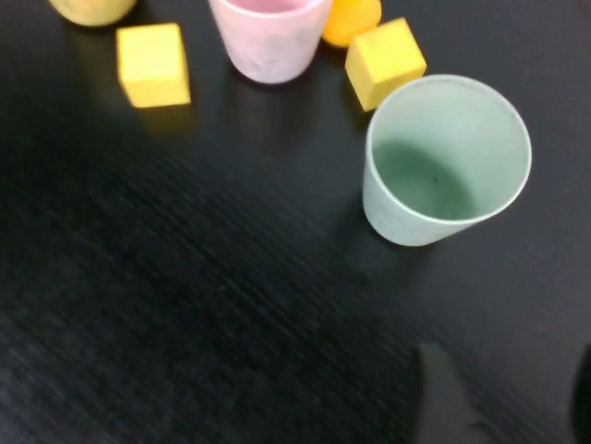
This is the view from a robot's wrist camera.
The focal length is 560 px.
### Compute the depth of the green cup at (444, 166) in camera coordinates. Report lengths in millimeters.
364

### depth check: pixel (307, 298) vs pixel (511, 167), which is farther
pixel (307, 298)

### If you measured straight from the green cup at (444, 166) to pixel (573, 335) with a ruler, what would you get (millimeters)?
133

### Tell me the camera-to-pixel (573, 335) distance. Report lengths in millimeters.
352

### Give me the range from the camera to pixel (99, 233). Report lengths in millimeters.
355

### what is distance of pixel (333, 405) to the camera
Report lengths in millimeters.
329

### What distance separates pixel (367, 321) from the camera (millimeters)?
346

